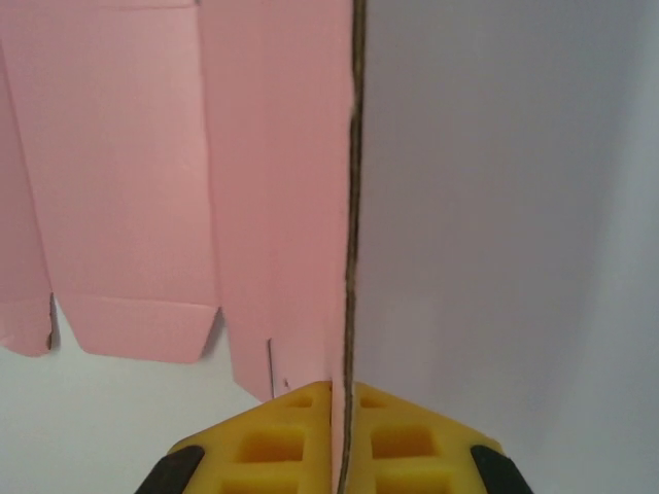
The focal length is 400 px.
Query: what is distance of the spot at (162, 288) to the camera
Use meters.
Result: 0.204 m
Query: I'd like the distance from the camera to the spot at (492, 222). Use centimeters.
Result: 20.7 cm
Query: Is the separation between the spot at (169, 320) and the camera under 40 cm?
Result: Yep
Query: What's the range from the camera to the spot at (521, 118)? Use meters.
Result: 0.198 m
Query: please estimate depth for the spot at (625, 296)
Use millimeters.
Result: 210 mm
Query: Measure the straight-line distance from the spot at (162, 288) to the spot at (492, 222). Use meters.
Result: 0.173 m
